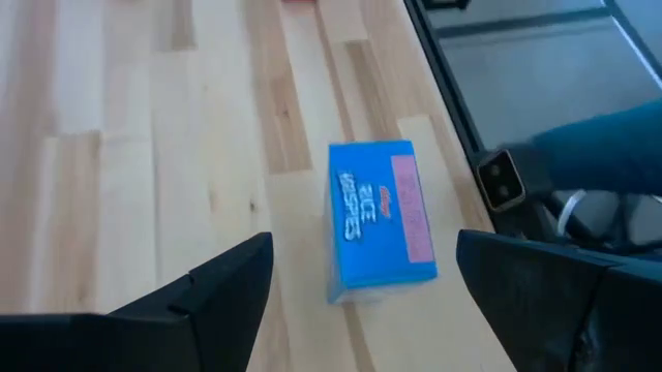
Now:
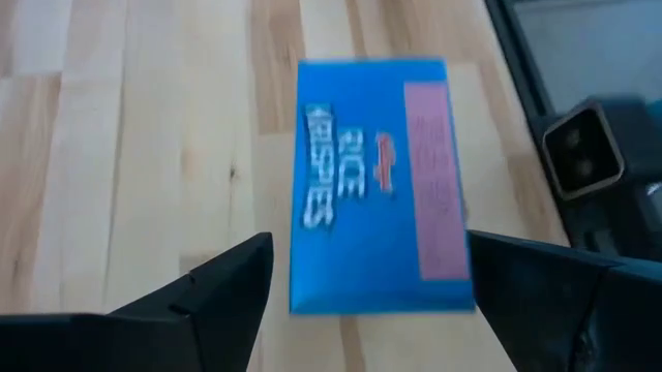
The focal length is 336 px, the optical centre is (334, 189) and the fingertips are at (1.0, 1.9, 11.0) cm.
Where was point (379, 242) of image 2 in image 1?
[386, 245]
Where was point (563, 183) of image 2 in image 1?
[492, 200]
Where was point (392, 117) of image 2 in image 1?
[386, 176]
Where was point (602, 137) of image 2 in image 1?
[512, 170]
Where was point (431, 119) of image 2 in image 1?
[407, 176]
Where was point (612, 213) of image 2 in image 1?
[523, 220]
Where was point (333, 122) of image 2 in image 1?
[354, 180]
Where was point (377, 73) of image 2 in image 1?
[374, 151]
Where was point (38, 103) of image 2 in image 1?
[82, 159]
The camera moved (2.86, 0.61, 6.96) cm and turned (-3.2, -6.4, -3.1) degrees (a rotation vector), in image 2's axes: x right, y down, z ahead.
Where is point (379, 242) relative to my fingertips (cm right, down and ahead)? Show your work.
Match in image 1: (386, 245)
Lens distortion: small
Corrected for the turn = (386, 245) rotated by (3.2, 6.4, 3.1) degrees = (422, 231)
Parallax in x = 422 − 379 = 43 px
Pixels from centre = 422 − 334 = 88 px
Depth = (focal length × move right − pixels from centre × move ahead) ÷ parallax = (336 × 2.86 − 88 × 6.96) ÷ 43 = (960.96 − 612.48) ÷ 43 = 348.48 ÷ 43 = 8.1 cm
Right of the camera = (x − centre x) × depth ÷ focal length = (379 − 334) × 8.1 ÷ 336 = 1.1 cm
Down from the camera = (y − centre y) × depth ÷ focal length = (242 − 189) × 8.1 ÷ 336 = 1.3 cm
Offset = (right, down, depth) − fingertips = (1.1, 1.3, 8.1) − (1.0, 1.9, 11.0) = (0.1, -0.6, -2.9) cm
Is that point where the fingertips would close? maybe
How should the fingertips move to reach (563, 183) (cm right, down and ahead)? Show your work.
Match in image 1: (492, 200)
Lens distortion: small
Corrected for the turn = (492, 200) rotated by (3.2, 6.4, 3.1) degrees = (540, 191)
Parallax in x = 540 − 563 = -23 px
Pixels from centre = 540 − 334 = 206 px
Depth = (focal length × move right − pixels from centre × move ahead) ÷ parallax = (336 × 2.86 − 206 × 6.96) ÷ (-23) = (960.96 − 1433.76) ÷ (-23) = -472.8 ÷ (-23) = 20.6 cm
Right of the camera ≈ 14.2 cm
Down from the camera ≈ -0.4 cm
Offset = (right, down, depth) − fingertips = (14.2, -0.4, 20.6) − (1.0, 1.9, 11.0) = (13.2, -2.3, 9.6) cm
Is that point where the fingertips would close? no
